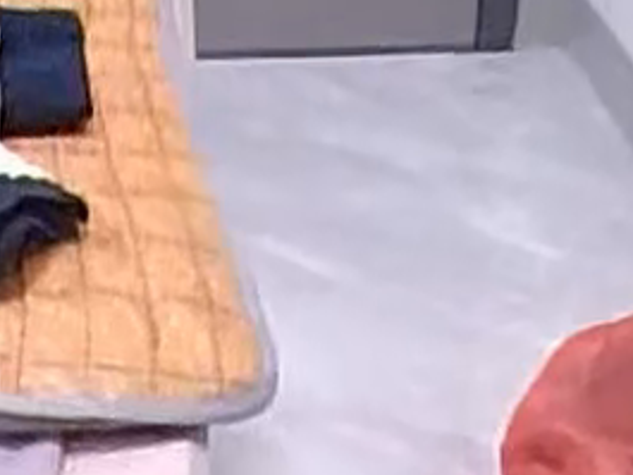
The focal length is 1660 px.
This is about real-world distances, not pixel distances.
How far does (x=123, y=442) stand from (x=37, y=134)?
0.842 ft

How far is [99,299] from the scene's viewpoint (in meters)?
0.801

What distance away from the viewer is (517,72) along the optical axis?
2325 millimetres

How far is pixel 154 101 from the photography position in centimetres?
100.7

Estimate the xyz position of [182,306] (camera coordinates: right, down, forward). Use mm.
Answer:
(-65, 33, 803)

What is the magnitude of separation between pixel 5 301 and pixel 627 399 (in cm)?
77.8

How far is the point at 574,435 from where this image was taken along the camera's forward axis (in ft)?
4.525

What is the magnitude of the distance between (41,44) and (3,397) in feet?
0.937

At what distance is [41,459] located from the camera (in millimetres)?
742

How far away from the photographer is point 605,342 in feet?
5.032

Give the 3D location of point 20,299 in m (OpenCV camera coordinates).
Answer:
(-0.141, 0.030, 0.785)

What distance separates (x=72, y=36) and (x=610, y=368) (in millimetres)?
673

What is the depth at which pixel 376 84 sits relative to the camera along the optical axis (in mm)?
2348

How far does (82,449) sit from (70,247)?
0.128 metres

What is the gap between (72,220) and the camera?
845 millimetres

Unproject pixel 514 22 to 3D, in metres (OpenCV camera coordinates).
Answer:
(0.291, -0.319, 2.498)

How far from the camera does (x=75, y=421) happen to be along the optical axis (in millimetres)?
747
